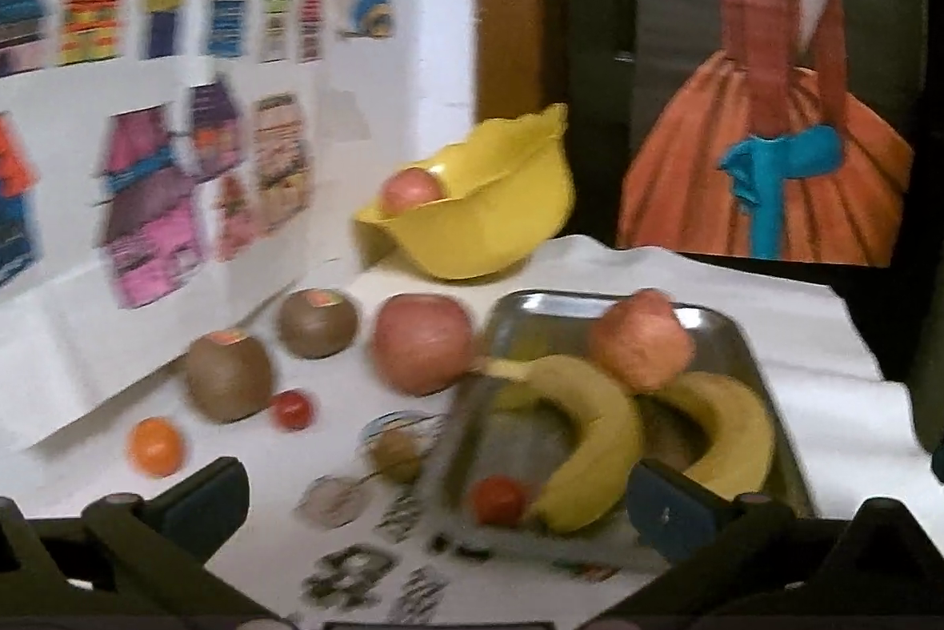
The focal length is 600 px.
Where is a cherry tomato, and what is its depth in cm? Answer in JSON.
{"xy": [497, 499], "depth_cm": 26.3}
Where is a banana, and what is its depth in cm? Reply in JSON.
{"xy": [733, 415], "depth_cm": 30.0}
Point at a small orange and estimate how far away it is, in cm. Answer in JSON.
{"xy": [154, 444], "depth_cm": 28.4}
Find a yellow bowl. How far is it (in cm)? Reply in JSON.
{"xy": [506, 181], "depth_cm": 46.4}
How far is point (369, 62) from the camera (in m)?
0.548
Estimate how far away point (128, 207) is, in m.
0.294
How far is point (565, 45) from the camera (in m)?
0.808
